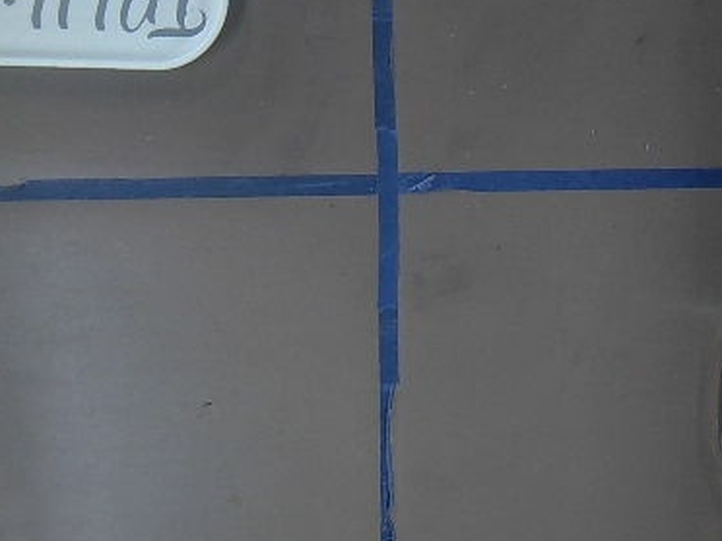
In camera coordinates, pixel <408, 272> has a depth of 17.7in.
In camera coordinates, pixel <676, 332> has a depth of 17.8in.
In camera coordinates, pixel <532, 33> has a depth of 17.2in.
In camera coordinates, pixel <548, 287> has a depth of 17.7in.
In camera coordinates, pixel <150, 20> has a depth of 17.1in.
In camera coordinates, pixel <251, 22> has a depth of 17.2in.
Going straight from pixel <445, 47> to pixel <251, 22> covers 3.6in.
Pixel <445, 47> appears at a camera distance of 17.2in.
